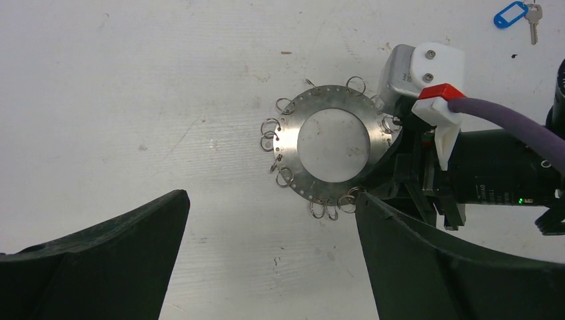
Centering the tool tip on the blue-tagged key calls for a sideways translation of 11.5 inches to the right.
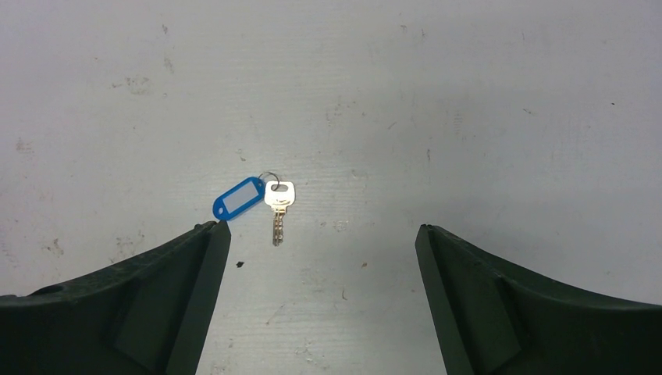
Centering the tool tip on the small silver key calls for a sideways translation of 1.5 inches to the left.
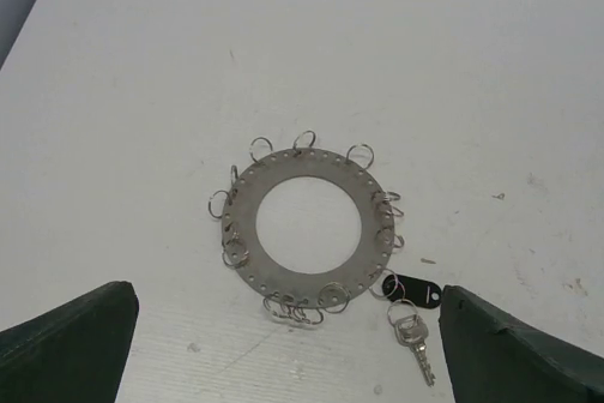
Centering the tool tip on the small silver key at (410, 329) calls for a sideways translation of 3.3 inches to the right.
